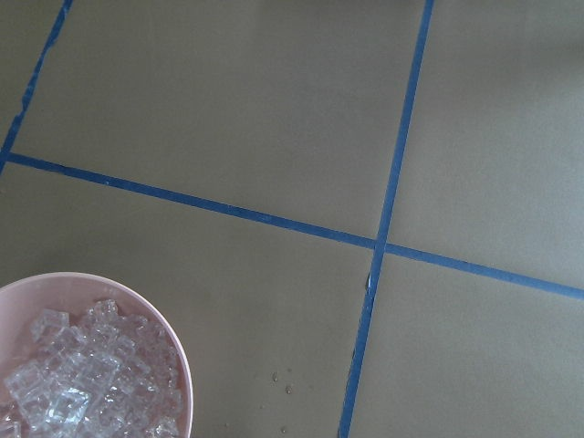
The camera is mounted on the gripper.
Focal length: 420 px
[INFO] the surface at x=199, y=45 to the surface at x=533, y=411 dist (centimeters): 51
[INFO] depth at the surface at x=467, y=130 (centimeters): 46
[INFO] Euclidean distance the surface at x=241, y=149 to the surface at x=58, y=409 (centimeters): 29
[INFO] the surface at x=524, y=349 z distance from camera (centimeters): 42
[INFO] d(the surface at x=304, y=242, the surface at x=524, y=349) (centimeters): 24
